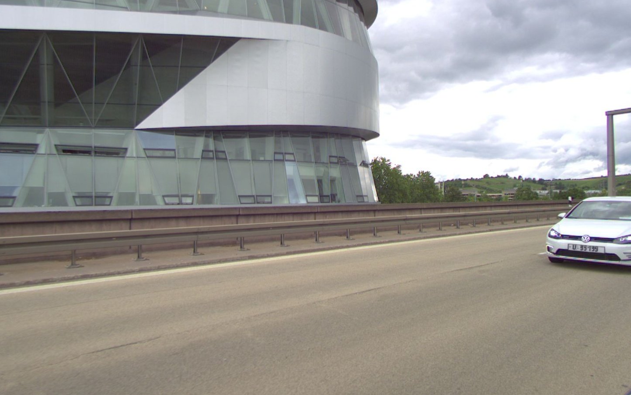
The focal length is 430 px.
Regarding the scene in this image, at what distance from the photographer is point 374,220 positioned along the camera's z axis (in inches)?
549

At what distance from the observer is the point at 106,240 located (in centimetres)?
824

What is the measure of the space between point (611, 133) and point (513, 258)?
30.7 metres

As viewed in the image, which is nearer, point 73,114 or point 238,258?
point 238,258

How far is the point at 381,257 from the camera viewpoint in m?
10.1

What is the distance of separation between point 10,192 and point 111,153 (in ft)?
30.4

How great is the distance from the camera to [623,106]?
3407 centimetres

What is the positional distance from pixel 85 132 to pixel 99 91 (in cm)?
308

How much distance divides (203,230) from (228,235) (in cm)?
64

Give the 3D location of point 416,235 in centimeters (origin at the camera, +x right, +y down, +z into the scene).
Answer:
(327, 118, 1460)

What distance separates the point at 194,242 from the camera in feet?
36.3

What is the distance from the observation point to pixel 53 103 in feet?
95.6

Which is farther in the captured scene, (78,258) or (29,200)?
(29,200)

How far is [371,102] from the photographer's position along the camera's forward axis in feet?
146

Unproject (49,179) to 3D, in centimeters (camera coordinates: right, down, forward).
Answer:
(-1832, -117, 2857)

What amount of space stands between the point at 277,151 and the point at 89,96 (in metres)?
15.1

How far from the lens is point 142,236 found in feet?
28.7

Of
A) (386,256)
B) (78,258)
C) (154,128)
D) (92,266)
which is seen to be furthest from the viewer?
(154,128)

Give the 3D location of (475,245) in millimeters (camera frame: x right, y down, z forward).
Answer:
(4397, 1280, 12395)

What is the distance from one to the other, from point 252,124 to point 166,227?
89.9 ft

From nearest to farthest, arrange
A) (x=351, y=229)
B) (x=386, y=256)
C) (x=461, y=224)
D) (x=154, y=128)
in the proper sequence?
(x=386, y=256)
(x=351, y=229)
(x=461, y=224)
(x=154, y=128)

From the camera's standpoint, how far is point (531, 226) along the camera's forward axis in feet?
63.4

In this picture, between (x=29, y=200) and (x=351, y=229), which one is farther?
(x=29, y=200)
